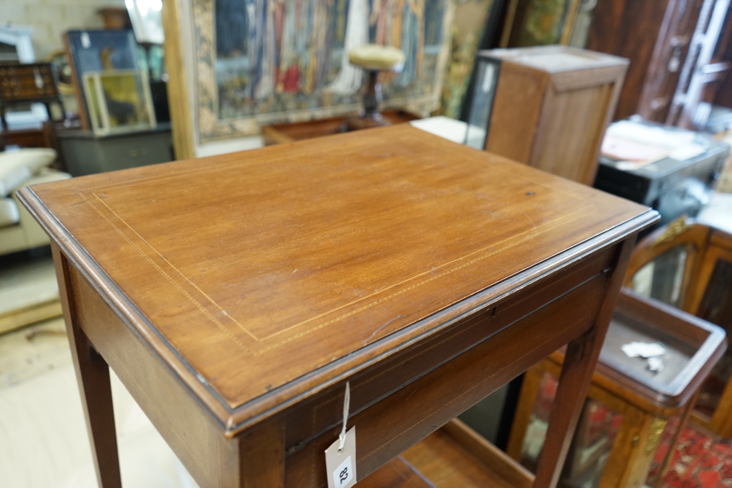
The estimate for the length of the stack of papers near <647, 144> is 0.42 m.
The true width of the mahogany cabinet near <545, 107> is 0.38 m.
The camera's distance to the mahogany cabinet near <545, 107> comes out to 2.21 m.
